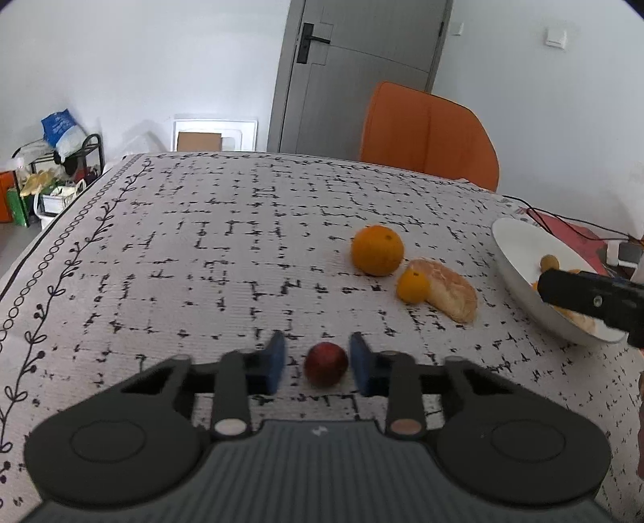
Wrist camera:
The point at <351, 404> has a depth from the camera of 0.148 meters.
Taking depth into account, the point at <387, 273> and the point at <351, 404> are 0.115 meters apart.
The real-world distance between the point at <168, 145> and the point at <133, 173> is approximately 1.373 meters.
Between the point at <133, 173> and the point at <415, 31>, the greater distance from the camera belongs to the point at <415, 31>.
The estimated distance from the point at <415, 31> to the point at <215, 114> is 1.212 meters.
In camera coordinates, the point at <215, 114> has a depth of 1.382 meters.
